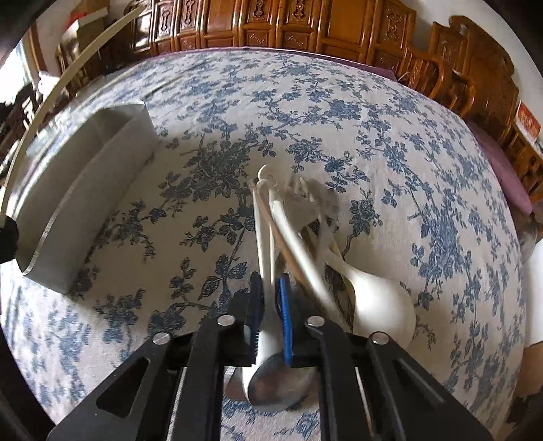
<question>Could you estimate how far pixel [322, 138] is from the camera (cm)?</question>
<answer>20.6 cm</answer>
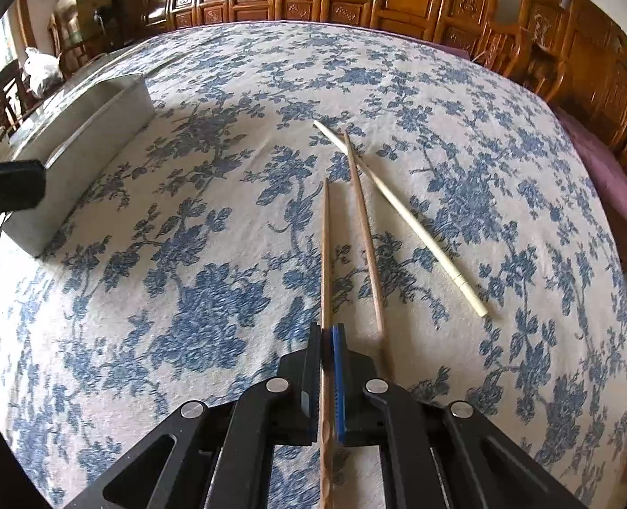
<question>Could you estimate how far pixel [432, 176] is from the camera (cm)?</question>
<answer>18.6 cm</answer>
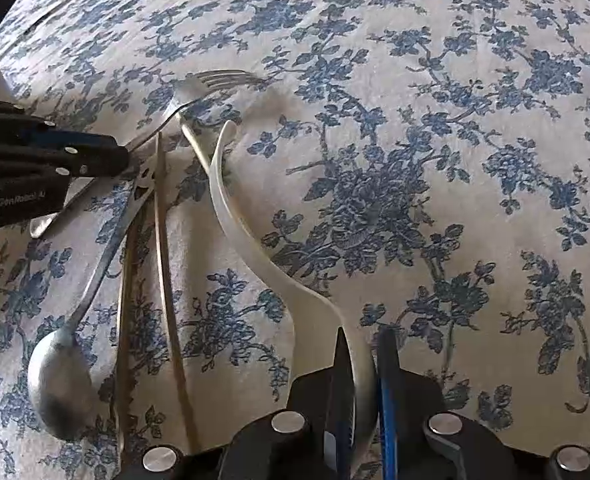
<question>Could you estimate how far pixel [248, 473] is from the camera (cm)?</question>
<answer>6.6 cm</answer>
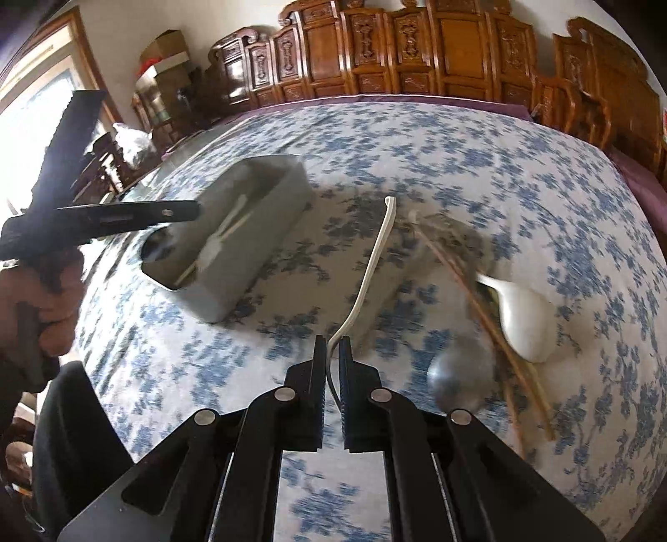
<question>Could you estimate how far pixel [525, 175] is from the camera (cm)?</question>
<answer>25.6 cm</answer>
